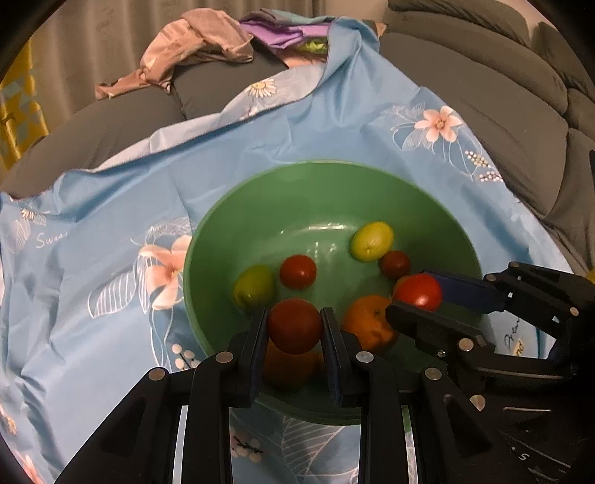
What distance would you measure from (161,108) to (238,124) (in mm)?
176

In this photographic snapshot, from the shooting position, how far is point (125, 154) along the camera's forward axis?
311 mm

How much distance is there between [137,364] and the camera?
0.524ft

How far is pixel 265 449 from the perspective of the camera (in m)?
0.104

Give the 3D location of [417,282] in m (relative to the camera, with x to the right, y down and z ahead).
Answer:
(0.066, 0.015, 0.113)

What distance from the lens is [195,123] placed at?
0.353 m

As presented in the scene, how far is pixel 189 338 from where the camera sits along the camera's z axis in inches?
6.00

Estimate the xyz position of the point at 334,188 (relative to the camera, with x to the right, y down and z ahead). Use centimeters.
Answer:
(3.6, -6.4, 21.5)

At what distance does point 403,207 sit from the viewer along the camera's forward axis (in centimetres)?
19.6

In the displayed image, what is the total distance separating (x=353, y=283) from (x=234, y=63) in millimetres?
521

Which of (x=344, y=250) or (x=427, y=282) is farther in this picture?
(x=344, y=250)

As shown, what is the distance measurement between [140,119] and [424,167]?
1.864ft

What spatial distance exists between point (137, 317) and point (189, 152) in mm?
340

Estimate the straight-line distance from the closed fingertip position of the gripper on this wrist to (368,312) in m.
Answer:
0.054

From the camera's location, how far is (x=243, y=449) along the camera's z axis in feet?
0.328

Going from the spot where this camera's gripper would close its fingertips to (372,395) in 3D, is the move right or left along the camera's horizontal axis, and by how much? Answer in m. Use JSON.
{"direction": "right", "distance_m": 0.024}

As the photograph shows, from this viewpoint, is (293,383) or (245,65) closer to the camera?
(293,383)

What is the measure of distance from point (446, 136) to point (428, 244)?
35.8 centimetres

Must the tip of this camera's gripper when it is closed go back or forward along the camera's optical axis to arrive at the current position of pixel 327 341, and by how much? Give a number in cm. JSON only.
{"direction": "back", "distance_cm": 3.9}

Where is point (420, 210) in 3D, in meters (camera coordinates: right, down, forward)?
(0.111, -0.040, 0.182)

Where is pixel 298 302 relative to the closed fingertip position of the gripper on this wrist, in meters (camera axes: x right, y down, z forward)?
(0.001, -0.011, -0.017)

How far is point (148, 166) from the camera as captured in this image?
36.0cm

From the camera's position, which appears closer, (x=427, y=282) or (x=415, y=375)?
(x=415, y=375)

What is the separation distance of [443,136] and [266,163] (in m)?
0.380

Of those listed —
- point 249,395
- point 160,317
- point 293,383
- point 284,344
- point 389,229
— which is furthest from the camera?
point 389,229

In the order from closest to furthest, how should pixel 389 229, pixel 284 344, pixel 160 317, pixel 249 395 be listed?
pixel 249 395 < pixel 284 344 < pixel 160 317 < pixel 389 229

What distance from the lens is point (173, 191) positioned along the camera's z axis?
0.978ft
